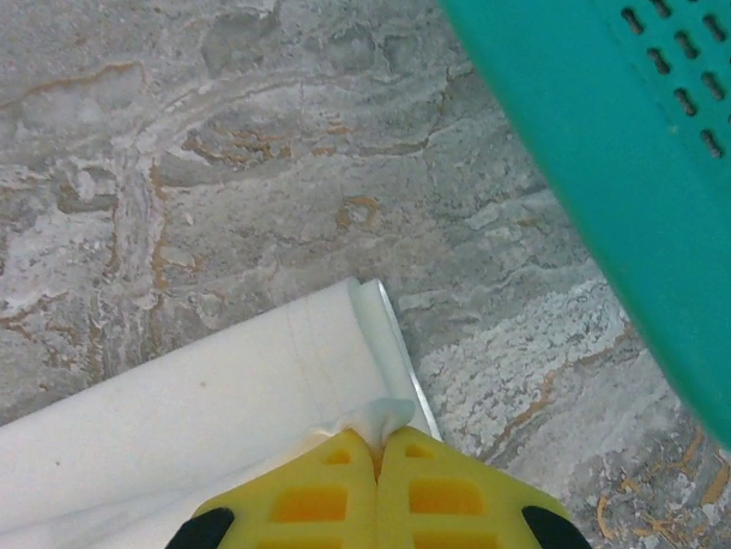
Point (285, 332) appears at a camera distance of 15.9 cm.
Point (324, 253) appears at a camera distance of 16.1 cm.
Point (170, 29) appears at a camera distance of 17.4 cm.
